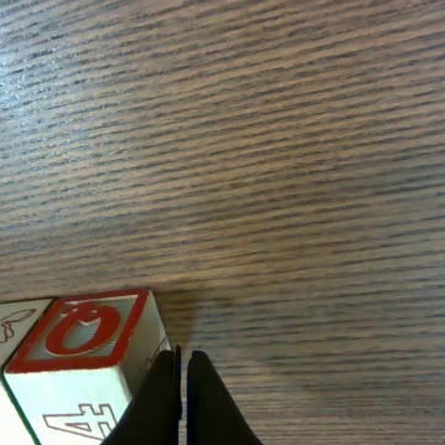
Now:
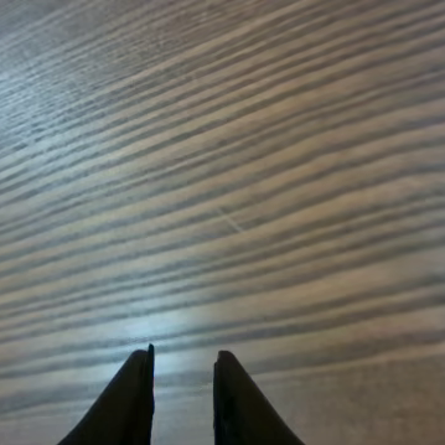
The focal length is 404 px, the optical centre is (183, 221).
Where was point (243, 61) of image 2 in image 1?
out of view
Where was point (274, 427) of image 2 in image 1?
on the gripper
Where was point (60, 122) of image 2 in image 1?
out of view
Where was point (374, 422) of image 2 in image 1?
out of view
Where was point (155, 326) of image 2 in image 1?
out of view
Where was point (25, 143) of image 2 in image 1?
out of view
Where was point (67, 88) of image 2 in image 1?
out of view
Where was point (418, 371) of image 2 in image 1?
out of view
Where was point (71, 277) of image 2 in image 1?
out of view
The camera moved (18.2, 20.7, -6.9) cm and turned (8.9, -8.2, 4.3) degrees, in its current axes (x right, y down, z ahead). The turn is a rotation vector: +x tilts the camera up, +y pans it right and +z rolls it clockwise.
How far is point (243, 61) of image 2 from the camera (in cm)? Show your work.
Same point in image 1: out of view, so can't triangulate
Estimated depth: about 15.5 cm
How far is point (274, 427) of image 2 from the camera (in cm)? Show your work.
Same point in image 1: it moves with the camera, so can't triangulate
Estimated depth: about 6.0 cm
